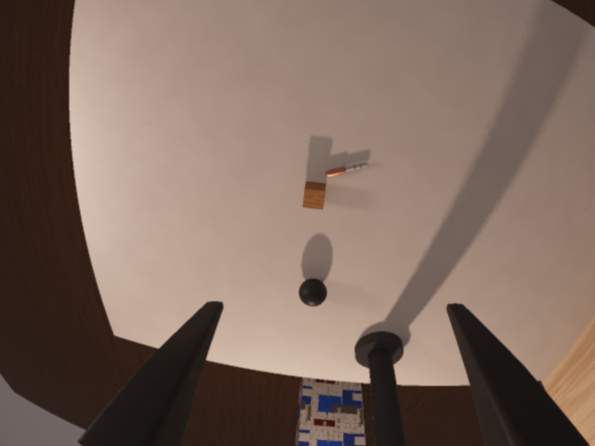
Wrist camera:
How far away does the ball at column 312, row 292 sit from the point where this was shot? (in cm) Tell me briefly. From the viewpoint of this photo, the ball at column 312, row 292 is 45.5 centimetres away.
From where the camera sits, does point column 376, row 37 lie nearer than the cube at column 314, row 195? Yep.
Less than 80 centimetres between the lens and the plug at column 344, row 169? Yep.
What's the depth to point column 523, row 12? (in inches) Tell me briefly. Point column 523, row 12 lies at roughly 10.9 inches from the camera.
